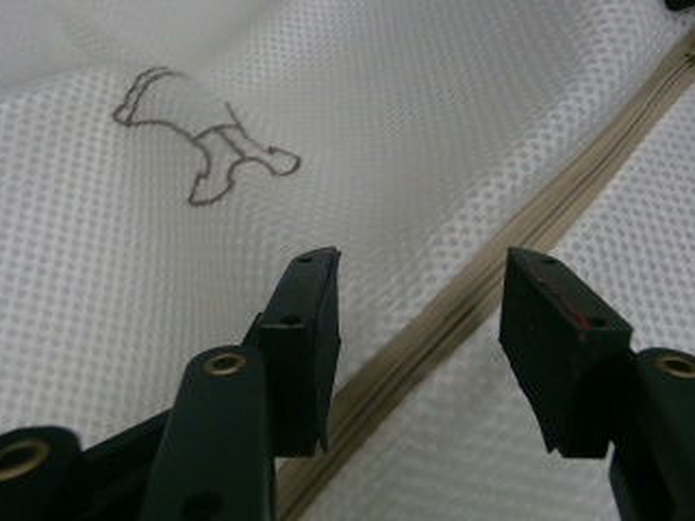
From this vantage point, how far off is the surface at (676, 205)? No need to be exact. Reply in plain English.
Measured from the camera, the surface at (676, 205) is 14 cm away.
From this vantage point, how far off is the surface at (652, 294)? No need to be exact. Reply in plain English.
Measured from the camera, the surface at (652, 294) is 13 cm away.
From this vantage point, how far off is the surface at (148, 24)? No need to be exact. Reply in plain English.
Measured from the camera, the surface at (148, 24) is 23 cm away.
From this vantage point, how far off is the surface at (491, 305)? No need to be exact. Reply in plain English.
Measured from the camera, the surface at (491, 305) is 12 cm away.
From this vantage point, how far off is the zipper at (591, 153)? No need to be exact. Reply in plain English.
Measured from the camera, the zipper at (591, 153) is 15 cm away.
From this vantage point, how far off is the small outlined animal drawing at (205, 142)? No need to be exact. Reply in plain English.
Measured from the camera, the small outlined animal drawing at (205, 142) is 19 cm away.
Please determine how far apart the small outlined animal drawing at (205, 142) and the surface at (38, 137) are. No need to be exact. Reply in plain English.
Straight-line distance, the small outlined animal drawing at (205, 142) to the surface at (38, 137): 6 cm.
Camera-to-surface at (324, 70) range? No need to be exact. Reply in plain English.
Looking through the camera, the surface at (324, 70) is about 21 cm away.
